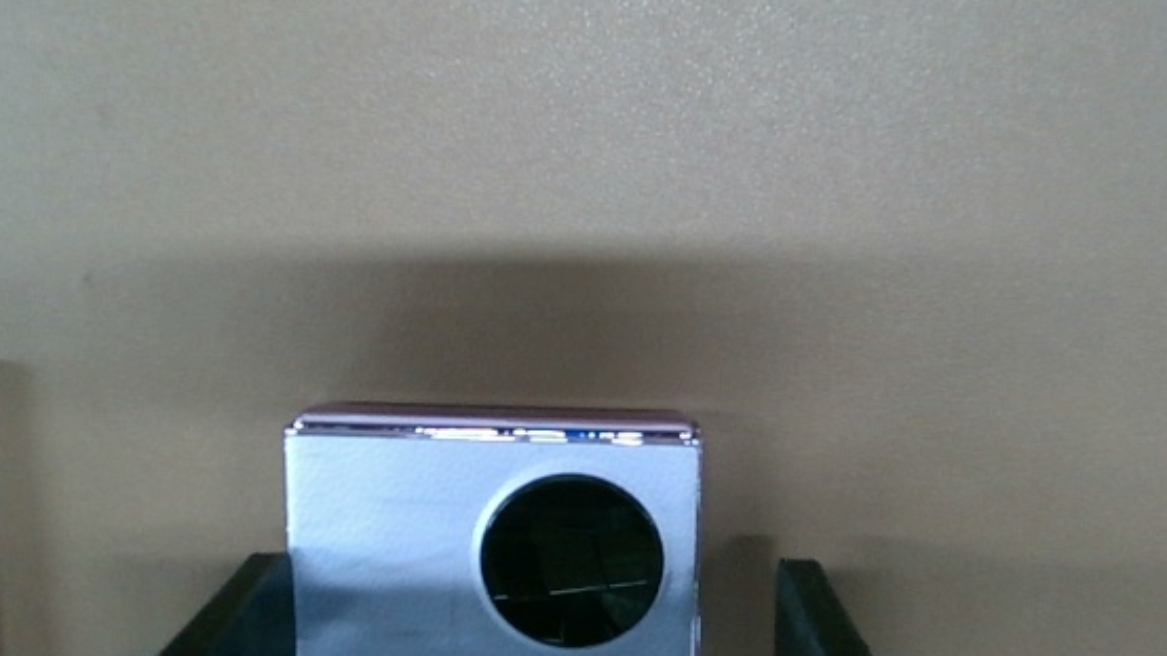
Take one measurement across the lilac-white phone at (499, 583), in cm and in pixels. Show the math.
Actual size: about 7.1 cm
Endpoints: (296, 583), (695, 583)
Size in the image = 695 - 296 = 399 px
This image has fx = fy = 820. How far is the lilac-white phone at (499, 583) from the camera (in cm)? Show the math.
Depth = focal length * actual size / size in the image = 820 * 7.1 / 399 = 14.6 cm
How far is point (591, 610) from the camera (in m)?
0.144
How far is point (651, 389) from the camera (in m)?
0.156
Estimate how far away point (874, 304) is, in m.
0.153
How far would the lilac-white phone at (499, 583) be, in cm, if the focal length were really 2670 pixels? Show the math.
Depth = focal length * actual size / size in the image = 2670 * 7.1 / 399 = 47.5 cm
